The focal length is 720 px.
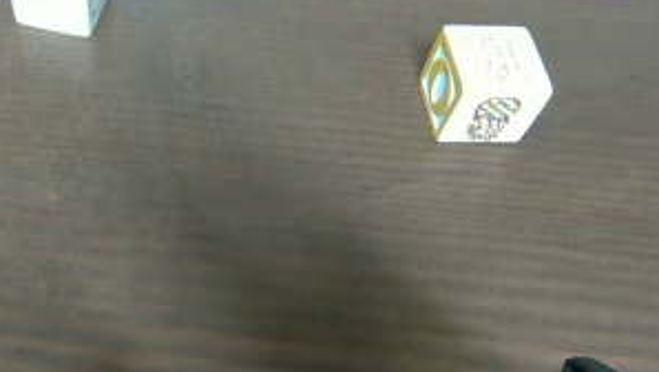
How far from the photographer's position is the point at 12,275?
0.667 ft

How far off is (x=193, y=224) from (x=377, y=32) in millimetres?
113

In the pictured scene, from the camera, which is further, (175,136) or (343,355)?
(175,136)

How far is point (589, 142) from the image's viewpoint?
0.908ft

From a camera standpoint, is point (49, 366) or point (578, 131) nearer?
point (49, 366)

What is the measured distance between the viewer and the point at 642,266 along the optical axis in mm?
252

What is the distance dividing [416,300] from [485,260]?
0.093 ft

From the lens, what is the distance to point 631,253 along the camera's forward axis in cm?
25.4

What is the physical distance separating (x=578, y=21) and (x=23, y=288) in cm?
24.2

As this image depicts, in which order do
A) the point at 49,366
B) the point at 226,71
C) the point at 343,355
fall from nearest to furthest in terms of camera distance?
the point at 49,366
the point at 343,355
the point at 226,71

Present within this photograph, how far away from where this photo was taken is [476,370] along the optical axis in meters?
0.221

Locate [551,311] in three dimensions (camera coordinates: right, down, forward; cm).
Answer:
(6.6, 3.8, 23.6)

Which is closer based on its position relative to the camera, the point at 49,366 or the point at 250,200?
the point at 49,366

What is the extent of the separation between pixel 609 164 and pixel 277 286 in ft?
0.429

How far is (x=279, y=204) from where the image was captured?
0.236 meters

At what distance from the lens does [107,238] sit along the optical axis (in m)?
0.216

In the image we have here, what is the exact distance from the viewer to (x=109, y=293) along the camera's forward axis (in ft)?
0.680

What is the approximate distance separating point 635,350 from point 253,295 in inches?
4.56

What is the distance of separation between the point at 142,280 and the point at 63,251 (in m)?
0.026

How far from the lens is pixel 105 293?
0.679ft

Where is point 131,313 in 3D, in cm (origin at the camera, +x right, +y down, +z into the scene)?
(-5.8, 3.7, 20.6)

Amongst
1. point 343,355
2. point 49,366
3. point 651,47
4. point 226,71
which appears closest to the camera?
point 49,366

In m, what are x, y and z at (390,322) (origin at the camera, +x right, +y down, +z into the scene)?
(0.017, 0.040, 0.223)
